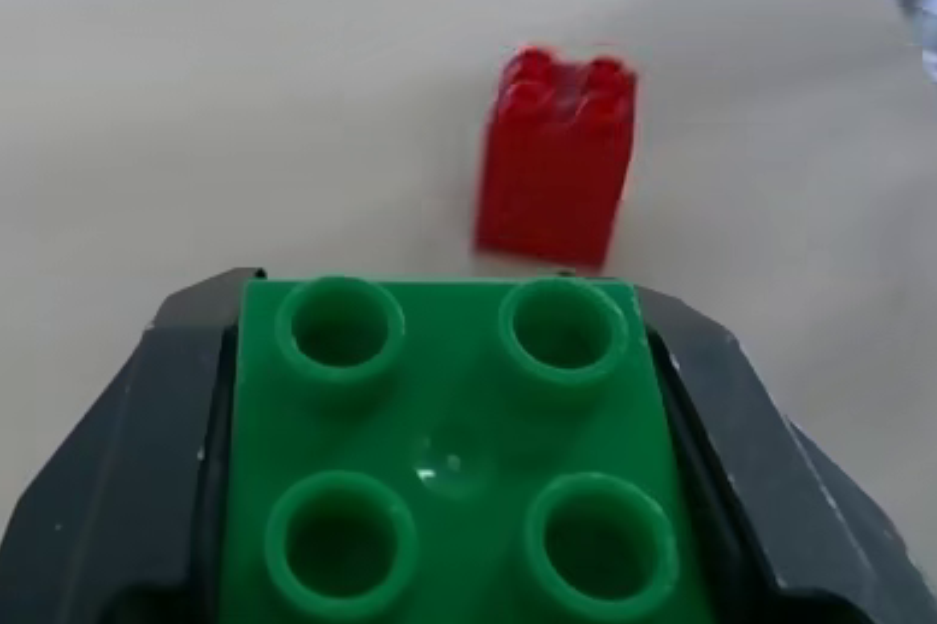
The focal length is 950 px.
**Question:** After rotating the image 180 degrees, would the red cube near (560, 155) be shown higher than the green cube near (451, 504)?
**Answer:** No.

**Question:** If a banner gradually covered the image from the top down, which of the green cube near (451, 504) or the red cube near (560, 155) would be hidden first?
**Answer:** The red cube.

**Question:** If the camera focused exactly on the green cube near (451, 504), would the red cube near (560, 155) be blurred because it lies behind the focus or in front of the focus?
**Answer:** Behind the focus.

